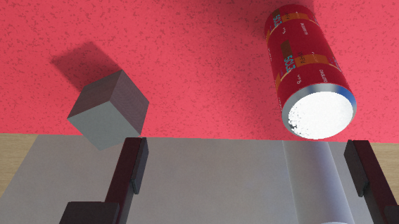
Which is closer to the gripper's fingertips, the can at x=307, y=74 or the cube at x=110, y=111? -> The can
